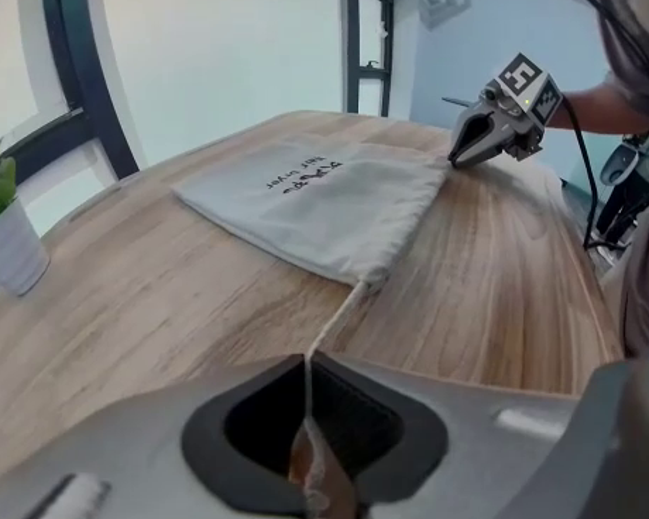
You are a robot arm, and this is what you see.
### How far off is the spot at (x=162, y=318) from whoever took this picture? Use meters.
0.122 m

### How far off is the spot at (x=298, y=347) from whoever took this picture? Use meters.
0.121 m

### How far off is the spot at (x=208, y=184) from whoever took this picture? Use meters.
0.238 m

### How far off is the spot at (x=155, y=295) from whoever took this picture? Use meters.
0.134 m

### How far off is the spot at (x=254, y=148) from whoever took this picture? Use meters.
0.355 m

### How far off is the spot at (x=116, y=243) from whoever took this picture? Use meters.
0.175 m

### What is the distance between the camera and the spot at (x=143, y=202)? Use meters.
0.235 m

